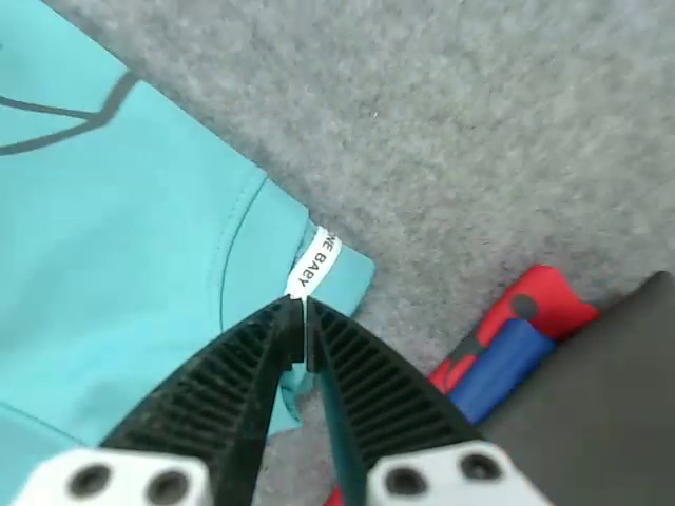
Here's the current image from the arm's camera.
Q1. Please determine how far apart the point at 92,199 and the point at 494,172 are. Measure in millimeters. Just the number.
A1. 137

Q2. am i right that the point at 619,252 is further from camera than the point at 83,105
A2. yes

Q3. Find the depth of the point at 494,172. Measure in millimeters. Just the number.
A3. 169

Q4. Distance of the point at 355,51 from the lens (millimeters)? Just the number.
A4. 154

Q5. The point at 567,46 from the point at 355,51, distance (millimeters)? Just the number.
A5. 70

